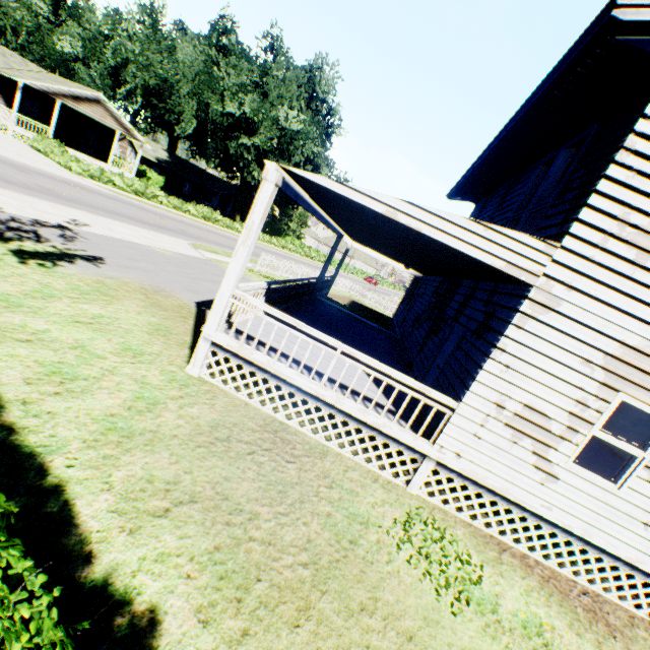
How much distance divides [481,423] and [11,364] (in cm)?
769

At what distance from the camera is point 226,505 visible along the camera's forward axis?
427 centimetres

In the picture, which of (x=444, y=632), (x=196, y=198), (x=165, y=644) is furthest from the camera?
(x=196, y=198)

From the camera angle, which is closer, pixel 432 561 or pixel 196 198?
pixel 432 561

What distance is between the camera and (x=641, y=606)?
633cm

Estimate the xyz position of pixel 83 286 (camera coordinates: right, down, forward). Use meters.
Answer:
(-6.08, -0.96, 8.19)

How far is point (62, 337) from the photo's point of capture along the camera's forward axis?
234 inches

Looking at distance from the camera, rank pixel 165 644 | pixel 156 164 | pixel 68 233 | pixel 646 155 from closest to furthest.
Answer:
pixel 165 644 → pixel 646 155 → pixel 68 233 → pixel 156 164

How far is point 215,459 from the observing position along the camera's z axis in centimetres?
490

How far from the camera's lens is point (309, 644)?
3.23 m

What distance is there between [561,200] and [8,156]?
27.5 m

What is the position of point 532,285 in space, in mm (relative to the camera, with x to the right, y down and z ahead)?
(3492, -657, 5465)

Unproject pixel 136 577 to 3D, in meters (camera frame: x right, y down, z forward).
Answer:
(-1.80, 2.41, 3.10)

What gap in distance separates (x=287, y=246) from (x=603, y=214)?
149 ft

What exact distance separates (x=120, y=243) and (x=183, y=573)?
13427 millimetres

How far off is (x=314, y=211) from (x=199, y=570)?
8543 millimetres

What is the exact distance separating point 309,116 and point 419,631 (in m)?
49.7

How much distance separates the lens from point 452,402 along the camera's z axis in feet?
19.7

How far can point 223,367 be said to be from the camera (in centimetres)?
672

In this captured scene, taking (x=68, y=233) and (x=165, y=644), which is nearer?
(x=165, y=644)

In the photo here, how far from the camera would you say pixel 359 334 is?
13070mm

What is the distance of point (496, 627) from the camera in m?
4.40

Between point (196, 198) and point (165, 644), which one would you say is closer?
point (165, 644)
